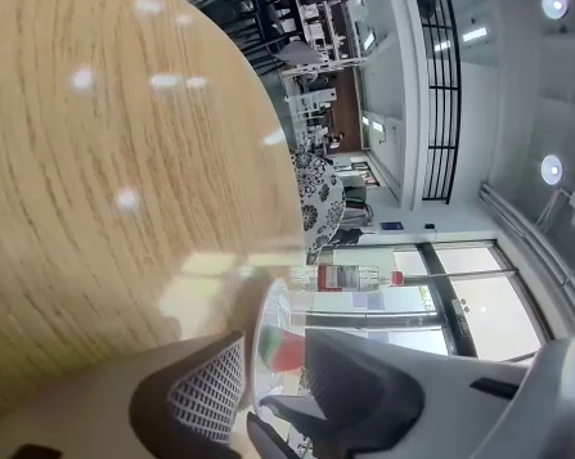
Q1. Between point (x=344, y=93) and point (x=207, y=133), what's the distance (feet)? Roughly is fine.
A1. 21 ft

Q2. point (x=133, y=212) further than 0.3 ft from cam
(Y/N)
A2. N

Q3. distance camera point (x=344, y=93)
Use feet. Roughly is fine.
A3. 16 ft

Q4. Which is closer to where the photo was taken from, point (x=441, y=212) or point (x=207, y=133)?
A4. Point (x=207, y=133)

